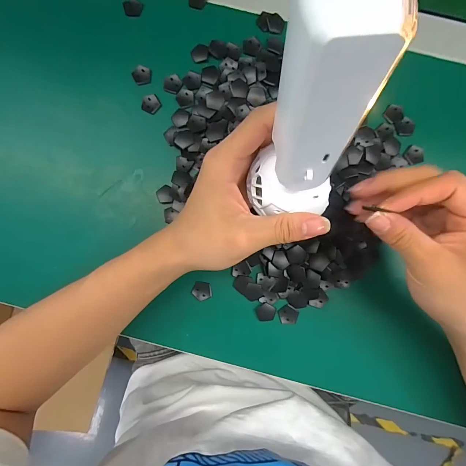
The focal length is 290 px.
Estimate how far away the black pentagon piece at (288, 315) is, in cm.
28.7
